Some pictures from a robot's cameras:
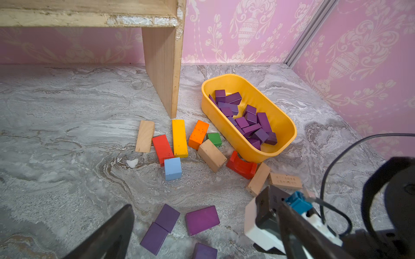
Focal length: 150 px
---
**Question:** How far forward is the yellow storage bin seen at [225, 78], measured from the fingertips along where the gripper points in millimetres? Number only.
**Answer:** 382

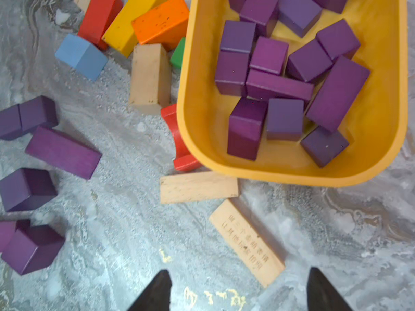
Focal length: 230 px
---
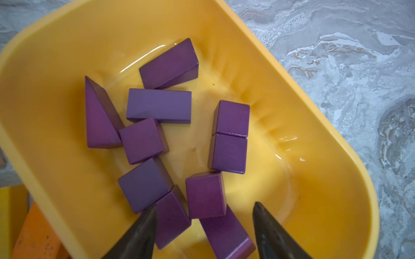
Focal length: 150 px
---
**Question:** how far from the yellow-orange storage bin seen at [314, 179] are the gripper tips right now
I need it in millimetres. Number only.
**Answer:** 106

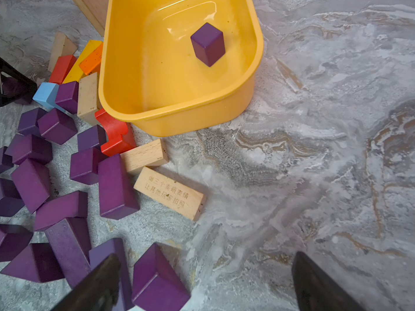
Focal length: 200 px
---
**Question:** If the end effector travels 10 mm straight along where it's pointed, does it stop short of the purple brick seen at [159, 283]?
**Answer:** Yes

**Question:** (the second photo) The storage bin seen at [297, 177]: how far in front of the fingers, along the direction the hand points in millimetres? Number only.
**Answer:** 72

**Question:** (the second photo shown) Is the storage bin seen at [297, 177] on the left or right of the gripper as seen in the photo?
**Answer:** right

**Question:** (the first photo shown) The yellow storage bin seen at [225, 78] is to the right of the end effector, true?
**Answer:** Yes

